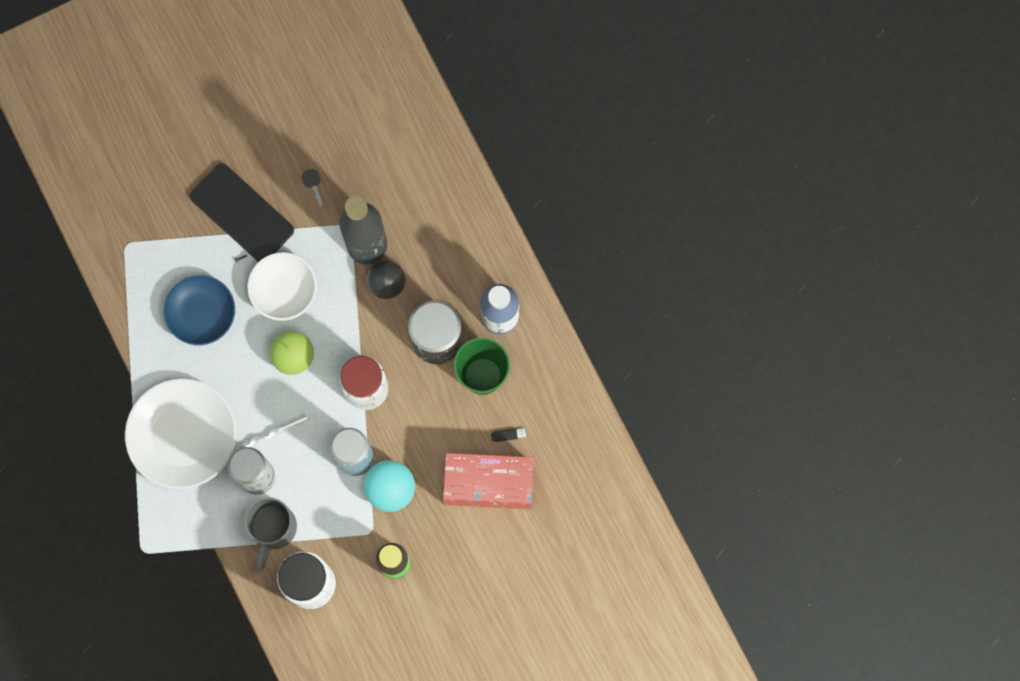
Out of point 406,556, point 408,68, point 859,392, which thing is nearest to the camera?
point 406,556

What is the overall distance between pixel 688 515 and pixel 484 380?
2.544ft

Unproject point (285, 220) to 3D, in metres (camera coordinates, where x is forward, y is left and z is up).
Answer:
(3.257, 0.330, 0.176)

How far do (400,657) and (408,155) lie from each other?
0.74 m

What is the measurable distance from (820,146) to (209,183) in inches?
48.82

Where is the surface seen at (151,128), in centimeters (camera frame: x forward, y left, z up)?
(329.3, 53.4, 31.5)

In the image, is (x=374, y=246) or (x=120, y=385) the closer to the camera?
(x=374, y=246)

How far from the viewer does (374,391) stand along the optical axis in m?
3.11

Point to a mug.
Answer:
[269, 526]

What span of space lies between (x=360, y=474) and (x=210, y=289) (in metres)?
0.35

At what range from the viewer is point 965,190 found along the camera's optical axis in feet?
13.03

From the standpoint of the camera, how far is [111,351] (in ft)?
12.86

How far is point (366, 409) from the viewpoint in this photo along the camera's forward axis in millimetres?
3203

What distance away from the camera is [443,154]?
129.33 inches

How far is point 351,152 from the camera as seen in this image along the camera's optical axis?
3286 millimetres

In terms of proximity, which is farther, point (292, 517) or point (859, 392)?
point (859, 392)

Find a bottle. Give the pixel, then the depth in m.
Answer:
(362, 231), 3.093 m

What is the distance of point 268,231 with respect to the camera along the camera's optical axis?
3.25 m

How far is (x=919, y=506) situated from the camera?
3868mm
